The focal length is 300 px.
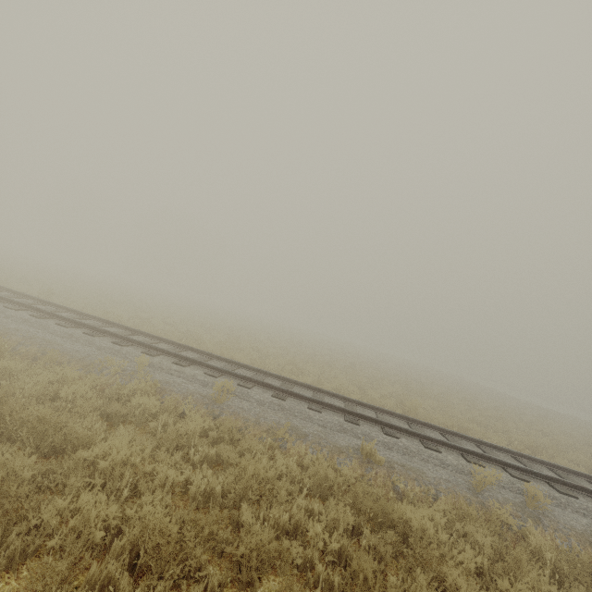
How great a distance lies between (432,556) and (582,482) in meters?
8.30

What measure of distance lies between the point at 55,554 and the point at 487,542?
6075 millimetres

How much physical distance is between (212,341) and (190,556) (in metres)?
13.9

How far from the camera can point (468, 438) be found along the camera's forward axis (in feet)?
31.1

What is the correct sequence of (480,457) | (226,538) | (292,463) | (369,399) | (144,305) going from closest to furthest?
1. (226,538)
2. (292,463)
3. (480,457)
4. (369,399)
5. (144,305)

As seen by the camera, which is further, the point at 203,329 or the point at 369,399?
the point at 203,329

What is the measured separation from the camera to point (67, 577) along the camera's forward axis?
2727 mm

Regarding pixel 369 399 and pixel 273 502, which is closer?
pixel 273 502

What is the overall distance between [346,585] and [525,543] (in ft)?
12.3

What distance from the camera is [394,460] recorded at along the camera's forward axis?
687cm

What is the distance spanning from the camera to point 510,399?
32125 millimetres

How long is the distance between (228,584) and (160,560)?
0.90 metres

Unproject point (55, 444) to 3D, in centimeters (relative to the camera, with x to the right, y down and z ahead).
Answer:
(-357, 221, 440)

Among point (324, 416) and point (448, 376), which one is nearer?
point (324, 416)

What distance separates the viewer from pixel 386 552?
4.44m

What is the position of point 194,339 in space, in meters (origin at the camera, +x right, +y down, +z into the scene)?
(-5.52, 2.40, 16.14)

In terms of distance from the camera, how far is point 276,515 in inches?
166

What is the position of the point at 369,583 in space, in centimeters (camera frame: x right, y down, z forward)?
(81, 315, 325)

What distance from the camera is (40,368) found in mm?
7078

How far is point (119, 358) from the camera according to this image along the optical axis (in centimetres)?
861

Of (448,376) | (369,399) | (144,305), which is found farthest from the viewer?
(448,376)

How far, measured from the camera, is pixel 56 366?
23.5 feet
